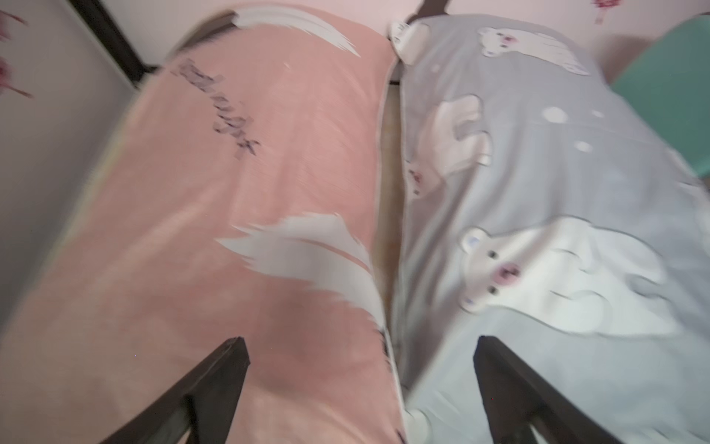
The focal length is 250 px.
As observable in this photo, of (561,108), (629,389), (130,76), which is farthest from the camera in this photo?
(130,76)

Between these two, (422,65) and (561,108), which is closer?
(561,108)

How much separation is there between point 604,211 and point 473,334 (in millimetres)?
164

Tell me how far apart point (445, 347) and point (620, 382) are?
136mm

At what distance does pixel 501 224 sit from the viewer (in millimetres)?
238

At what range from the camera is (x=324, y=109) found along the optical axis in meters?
0.28

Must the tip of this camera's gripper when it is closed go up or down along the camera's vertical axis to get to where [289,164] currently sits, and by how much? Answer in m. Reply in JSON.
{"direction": "up", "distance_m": 0.099}

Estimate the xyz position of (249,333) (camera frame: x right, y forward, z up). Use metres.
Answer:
(-0.078, 0.181, -0.079)

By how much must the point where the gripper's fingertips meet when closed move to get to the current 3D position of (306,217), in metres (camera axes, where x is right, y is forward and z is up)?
(-0.043, 0.126, 0.050)

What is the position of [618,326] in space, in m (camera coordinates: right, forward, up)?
(0.215, 0.201, -0.083)

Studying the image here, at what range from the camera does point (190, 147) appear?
245mm

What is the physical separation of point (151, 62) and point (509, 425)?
2.427 feet

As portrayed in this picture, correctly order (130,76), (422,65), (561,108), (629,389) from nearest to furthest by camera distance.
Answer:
(629,389) < (561,108) < (422,65) < (130,76)

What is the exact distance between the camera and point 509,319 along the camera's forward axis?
0.21 m

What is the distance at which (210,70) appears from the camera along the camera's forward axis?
0.29m

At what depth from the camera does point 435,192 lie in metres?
0.29

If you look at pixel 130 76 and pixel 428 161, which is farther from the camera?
pixel 130 76

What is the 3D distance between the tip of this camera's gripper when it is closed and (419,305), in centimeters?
17.1

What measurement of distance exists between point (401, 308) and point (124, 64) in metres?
0.68

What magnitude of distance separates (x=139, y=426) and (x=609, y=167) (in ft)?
1.25

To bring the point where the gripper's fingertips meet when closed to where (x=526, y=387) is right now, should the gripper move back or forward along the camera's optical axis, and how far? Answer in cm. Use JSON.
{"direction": "back", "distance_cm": 2.7}

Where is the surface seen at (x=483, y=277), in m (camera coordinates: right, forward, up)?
(0.116, 0.224, -0.051)

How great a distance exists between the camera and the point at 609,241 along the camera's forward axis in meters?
0.22

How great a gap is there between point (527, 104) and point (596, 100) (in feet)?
0.30

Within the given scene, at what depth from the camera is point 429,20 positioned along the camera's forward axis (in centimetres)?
43.5

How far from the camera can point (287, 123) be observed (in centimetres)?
26.0

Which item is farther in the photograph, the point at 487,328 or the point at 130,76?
the point at 130,76
